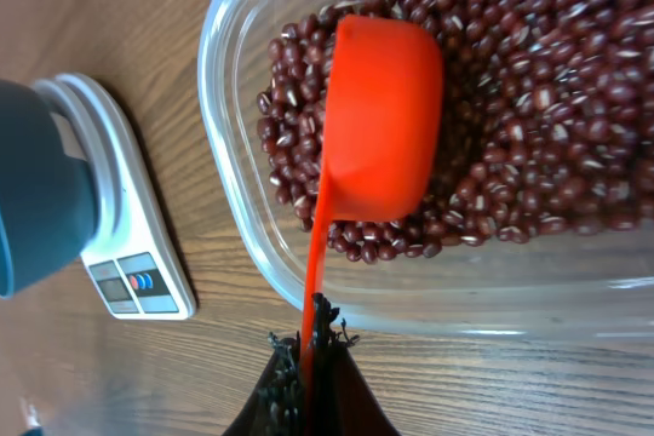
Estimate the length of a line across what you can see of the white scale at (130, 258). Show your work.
Actual span: about 21.2 cm
Edges: (62, 74), (153, 319)
Apparent span = sqrt((153 - 62)^2 + (319 - 74)^2) = 261 px
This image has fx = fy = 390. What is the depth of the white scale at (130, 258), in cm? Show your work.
Distance = focal length * actual span / apparent span = 390 * 21.2 / 261 = 31.7 cm
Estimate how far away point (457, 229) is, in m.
0.132
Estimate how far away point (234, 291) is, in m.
0.284
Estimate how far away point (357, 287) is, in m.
0.211
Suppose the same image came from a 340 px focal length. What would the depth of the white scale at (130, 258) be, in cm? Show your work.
Distance = focal length * actual span / apparent span = 340 * 21.2 / 261 = 27.6 cm
